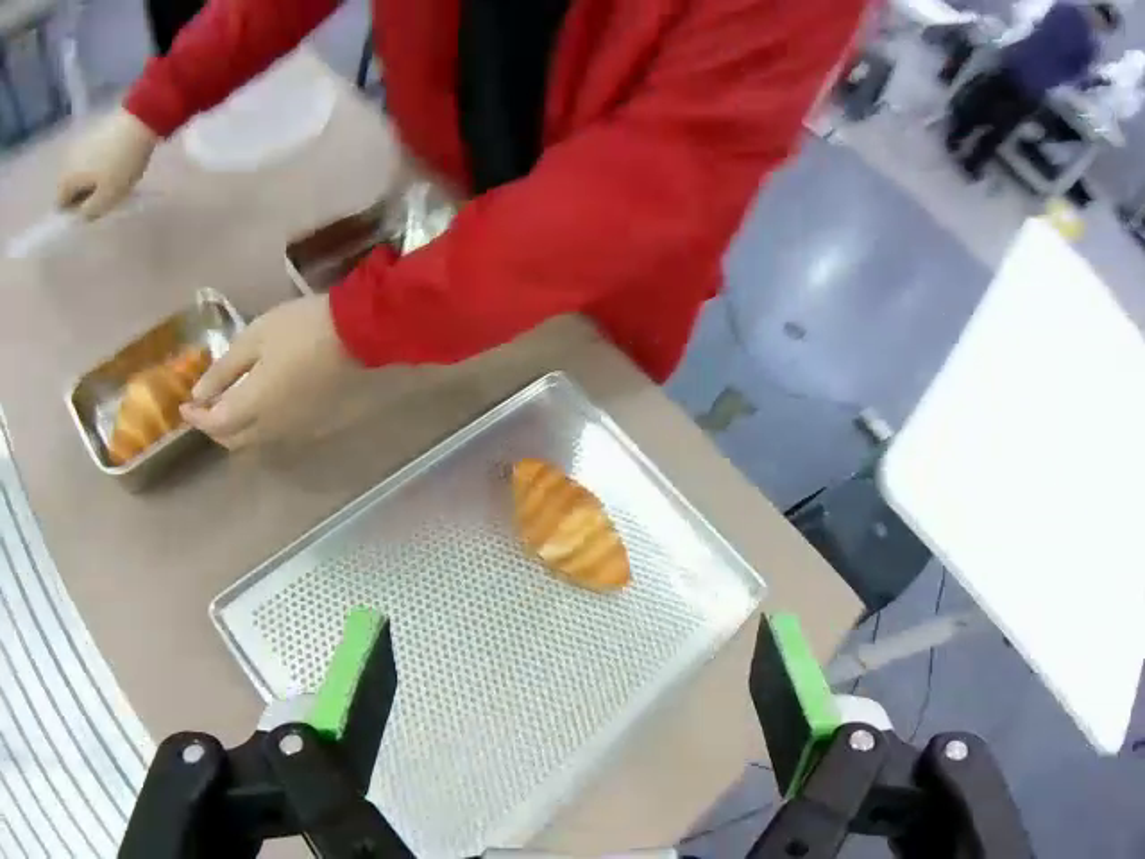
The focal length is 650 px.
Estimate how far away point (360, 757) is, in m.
0.10
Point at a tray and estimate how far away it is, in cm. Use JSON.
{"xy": [449, 671], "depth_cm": 50.1}
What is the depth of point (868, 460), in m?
1.88
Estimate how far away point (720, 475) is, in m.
0.66
